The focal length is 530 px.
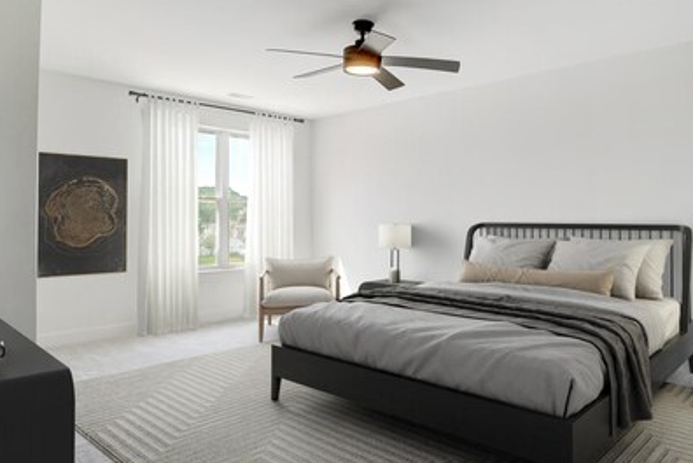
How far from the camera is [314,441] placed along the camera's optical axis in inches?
120

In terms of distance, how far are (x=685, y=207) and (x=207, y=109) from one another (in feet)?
16.3

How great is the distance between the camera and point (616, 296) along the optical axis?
12.4 feet

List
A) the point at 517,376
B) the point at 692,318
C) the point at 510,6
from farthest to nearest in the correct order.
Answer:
1. the point at 692,318
2. the point at 510,6
3. the point at 517,376

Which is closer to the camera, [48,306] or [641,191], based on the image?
[641,191]

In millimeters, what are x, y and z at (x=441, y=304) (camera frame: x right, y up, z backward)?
(648, -490, -3571)

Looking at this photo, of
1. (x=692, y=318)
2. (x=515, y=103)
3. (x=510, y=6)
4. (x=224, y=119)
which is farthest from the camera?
(x=224, y=119)

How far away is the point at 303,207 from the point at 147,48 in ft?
11.0

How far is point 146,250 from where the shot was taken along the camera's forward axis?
18.9ft

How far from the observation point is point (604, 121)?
14.7 ft

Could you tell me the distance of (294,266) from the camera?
238 inches

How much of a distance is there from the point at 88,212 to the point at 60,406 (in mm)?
4367

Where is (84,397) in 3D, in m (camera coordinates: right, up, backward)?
(-1.80, -1.15, -3.87)

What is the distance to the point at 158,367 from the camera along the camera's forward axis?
457cm

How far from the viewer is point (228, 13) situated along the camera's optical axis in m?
3.58

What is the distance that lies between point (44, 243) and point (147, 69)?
6.29ft

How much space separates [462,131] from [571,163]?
124cm

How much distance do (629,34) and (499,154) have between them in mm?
1695

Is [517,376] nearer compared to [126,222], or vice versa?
[517,376]

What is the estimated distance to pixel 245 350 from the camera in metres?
5.13

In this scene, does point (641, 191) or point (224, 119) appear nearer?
point (641, 191)

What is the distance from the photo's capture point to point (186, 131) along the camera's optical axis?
6.01 meters

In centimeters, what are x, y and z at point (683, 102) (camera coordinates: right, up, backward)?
(267, 103, -403)
